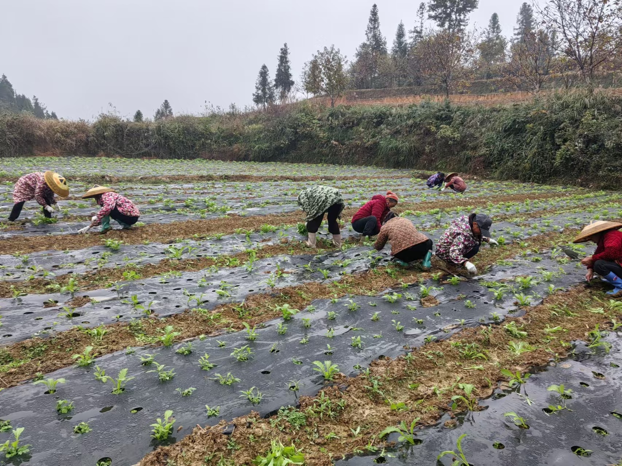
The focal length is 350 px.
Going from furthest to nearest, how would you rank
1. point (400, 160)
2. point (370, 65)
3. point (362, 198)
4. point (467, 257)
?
point (370, 65), point (400, 160), point (362, 198), point (467, 257)

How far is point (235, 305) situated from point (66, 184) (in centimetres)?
618

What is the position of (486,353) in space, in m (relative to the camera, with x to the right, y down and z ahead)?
(1.87, 1.28, 3.76)

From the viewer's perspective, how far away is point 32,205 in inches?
392

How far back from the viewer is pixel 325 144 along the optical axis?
101ft

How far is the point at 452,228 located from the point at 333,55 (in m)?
33.5

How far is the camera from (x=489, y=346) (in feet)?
12.7

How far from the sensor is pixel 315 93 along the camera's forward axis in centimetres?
3584

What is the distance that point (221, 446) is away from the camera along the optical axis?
257 centimetres

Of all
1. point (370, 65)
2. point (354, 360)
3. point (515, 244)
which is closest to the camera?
point (354, 360)

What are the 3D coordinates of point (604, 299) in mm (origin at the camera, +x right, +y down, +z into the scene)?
(4133, 934, 4965)

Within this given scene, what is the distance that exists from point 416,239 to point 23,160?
2717 cm

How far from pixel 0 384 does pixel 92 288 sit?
2115 millimetres

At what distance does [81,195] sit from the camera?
1188cm

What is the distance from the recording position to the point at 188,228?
844 centimetres

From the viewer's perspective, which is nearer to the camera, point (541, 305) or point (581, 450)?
point (581, 450)

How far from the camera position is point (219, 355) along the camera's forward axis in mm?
3629

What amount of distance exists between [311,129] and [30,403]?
101 feet

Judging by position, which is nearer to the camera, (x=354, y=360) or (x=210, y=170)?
(x=354, y=360)

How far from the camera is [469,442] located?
2.64 meters

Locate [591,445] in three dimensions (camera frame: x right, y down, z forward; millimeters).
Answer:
(2062, 1561, 2596)

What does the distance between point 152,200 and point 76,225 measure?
9.86 ft

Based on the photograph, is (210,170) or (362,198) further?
(210,170)
